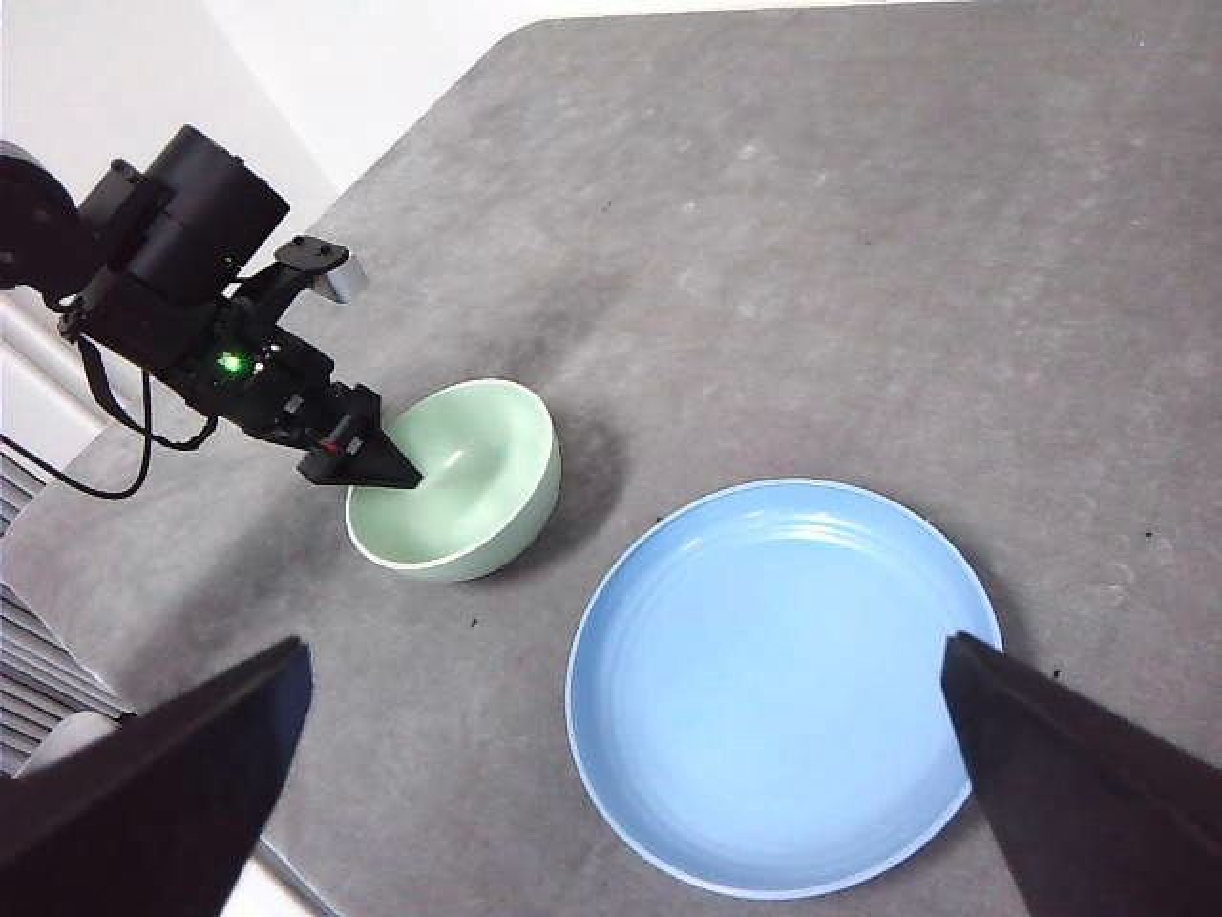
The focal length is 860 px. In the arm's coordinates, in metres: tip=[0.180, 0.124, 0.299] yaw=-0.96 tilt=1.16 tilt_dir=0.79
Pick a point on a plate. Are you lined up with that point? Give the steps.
Plate: at (783, 690)
Spot straight below the gripper: below the picture
Offset right in the picture ≈ -0.029 m
Offset up in the picture ≈ 0.133 m
Picture right, in the arm's axes = (cos(yaw), sin(yaw)) = (cos(-0.96), sin(-0.96)) = (0.574, -0.819)
Picture up, in the arm's axes = (-sin(yaw), cos(yaw)) = (0.819, 0.574)
Move = offset right · picture right + offset up · picture up = -0.029 · (0.574, -0.819) + 0.133 · (0.819, 0.574) = (0.092, 0.100) m
Goal = tip + move = (0.180, 0.124) + (0.092, 0.100) = (0.272, 0.224) m
Length of the move = √(0.092² + 0.100²) = 0.136 m
Lined up (within 0.02 m)? 0.136 ≥ 0.02, so no
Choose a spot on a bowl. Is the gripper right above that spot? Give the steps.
Bowl: at (468, 488)
Spot straight below the gripper: below the picture
Offset right in the picture ≈ -0.212 m
Offset up in the picture ≈ 0.304 m
Picture right, in the arm's axes = (cos(yaw), sin(yaw)) = (cos(-0.96), sin(-0.96)) = (0.574, -0.819)
Picture up, in the arm's axes = (-sin(yaw), cos(yaw)) = (0.819, 0.574)
Move = offset right · picture right + offset up · picture up = -0.212 · (0.574, -0.819) + 0.304 · (0.819, 0.574) = (0.127, 0.348) m
Goal = tip + move = (0.180, 0.124) + (0.127, 0.348) = (0.307, 0.472) m
Length of the move = √(0.127² + 0.348²) = 0.370 m
Lined up (within 0.02 m)? 0.370 ≥ 0.02, so no
